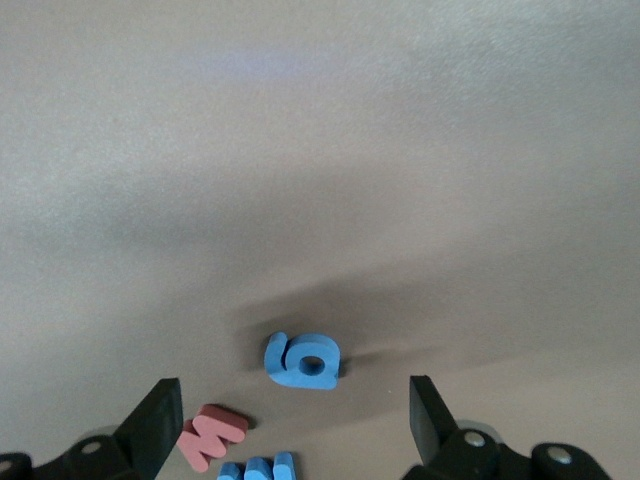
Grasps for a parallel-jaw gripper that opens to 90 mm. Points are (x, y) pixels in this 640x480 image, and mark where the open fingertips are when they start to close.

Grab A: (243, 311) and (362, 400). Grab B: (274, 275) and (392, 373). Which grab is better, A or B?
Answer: A

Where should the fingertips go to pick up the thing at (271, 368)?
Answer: [[302, 399], [304, 314]]

